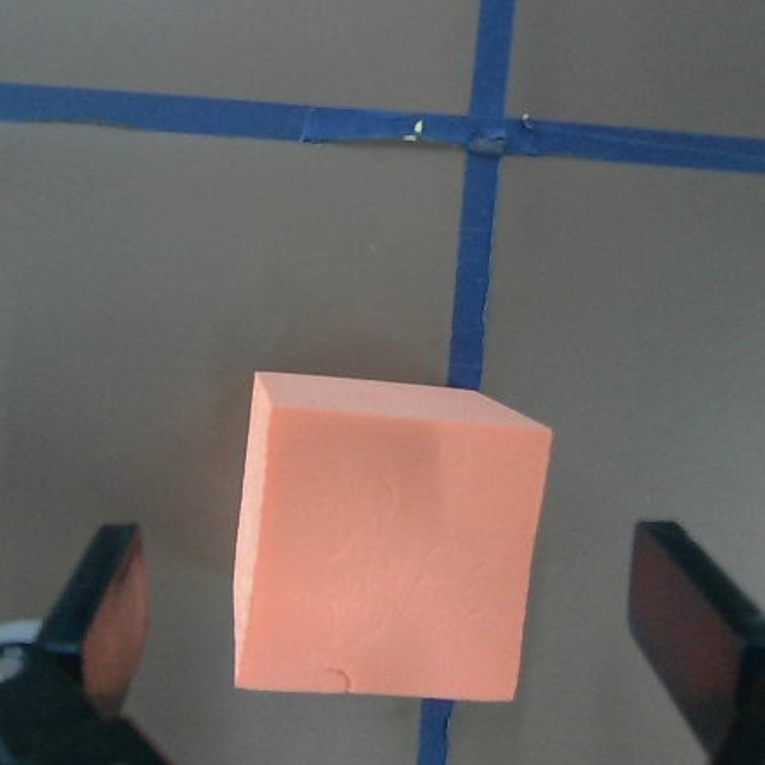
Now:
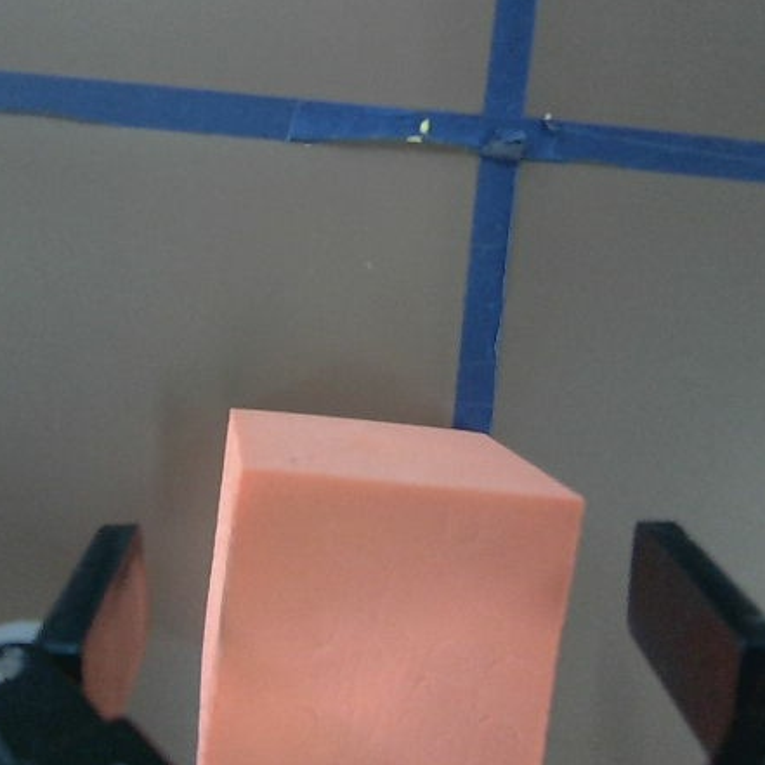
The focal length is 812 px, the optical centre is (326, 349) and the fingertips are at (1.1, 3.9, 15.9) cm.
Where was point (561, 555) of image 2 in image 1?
[533, 477]
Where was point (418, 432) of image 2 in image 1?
[417, 388]
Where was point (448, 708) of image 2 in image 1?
[442, 603]
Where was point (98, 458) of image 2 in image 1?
[143, 416]
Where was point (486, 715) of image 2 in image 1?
[473, 609]
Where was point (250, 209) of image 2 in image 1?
[270, 200]
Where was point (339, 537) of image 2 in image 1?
[350, 462]
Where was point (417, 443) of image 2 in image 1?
[415, 394]
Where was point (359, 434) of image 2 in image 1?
[366, 388]
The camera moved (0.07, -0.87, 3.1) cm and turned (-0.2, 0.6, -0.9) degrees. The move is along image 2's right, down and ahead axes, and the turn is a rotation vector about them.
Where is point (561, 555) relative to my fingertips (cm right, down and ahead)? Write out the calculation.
In image 1: (533, 477)
Lens distortion: small
Without the rotation = (533, 477) rotated by (0.2, -0.6, 0.9) degrees = (522, 477)
Shift in y = 477 - 555 = -78 px
Pixels from centre = 477 - 349 = 128 px
Depth = (focal length * move down - pixels from centre * move ahead) / shift = (812 * (-0.87) - 128 * 3.1) / (-78) = (-706.44 - 396.8) / (-78) = -1103.24 / (-78) = 14.1 cm
Right of the camera = (x - centre x) * depth / focal length = (561 - 326) * 14.1 / 812 = 4.1 cm
Down from the camera = (y - centre y) * depth / focal length = (555 - 349) * 14.1 / 812 = 3.6 cm
From the fingertips = (right, down, depth) - fingertips = (4.1, 3.6, 14.1) - (1.1, 3.9, 15.9) = (3.0, -0.3, -1.8) cm
Between the fingers? maybe
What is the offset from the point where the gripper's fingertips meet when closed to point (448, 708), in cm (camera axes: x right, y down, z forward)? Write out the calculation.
In image 1: (442, 603)
Lens distortion: small
Without the rotation = (442, 603) rotated by (0.2, -0.6, 0.9) degrees = (429, 601)
Shift in y = 601 - 708 = -107 px
Pixels from centre = 601 - 349 = 252 px
Depth = (focal length * move down - pixels from centre * move ahead) / shift = (812 * (-0.87) - 252 * 3.1) / (-107) = (-706.44 - 781.2) / (-107) = -1487.64 / (-107) = 13.9 cm
Right of the camera = (x - centre x) * depth / focal length = (448 - 326) * 13.9 / 812 = 2.1 cm
Down from the camera = (y - centre y) * depth / focal length = (708 - 349) * 13.9 / 812 = 6.1 cm
From the fingertips = (right, down, depth) - fingertips = (2.1, 6.1, 13.9) - (1.1, 3.9, 15.9) = (1.0, 2.2, -2.0) cm
Between the fingers? no
